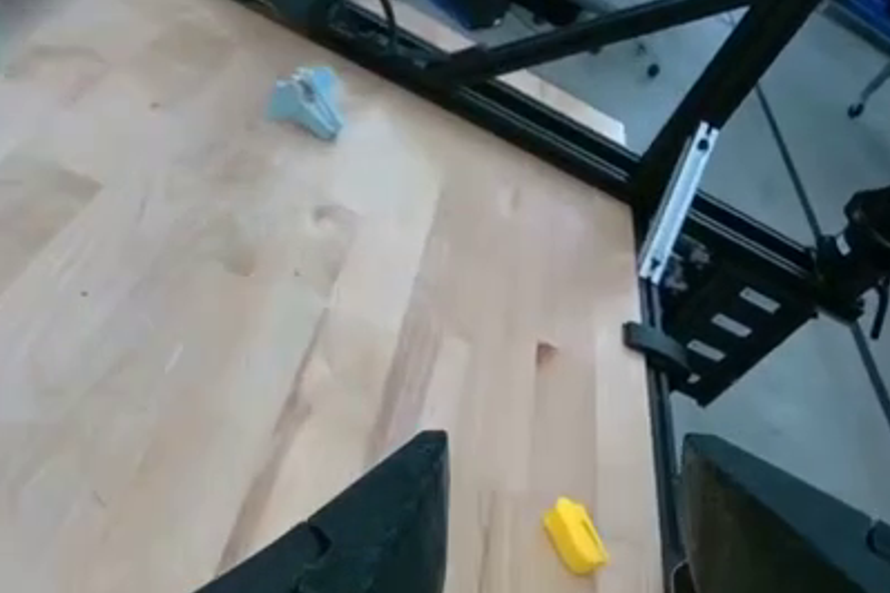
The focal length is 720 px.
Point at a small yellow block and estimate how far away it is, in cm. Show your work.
Position in the image: (567, 520)
Edges: (556, 501), (591, 571)
Size in the image = √((591 − 556)² + (571 − 501)²) = 78 px
Physical size ≈ 4.0 cm
Depth = focal length × physical size / size in the image = 720 × 4.0 / 78 = 36.9 cm
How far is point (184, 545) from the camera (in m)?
0.299
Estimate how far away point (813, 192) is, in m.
3.550
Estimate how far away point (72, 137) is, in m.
0.422
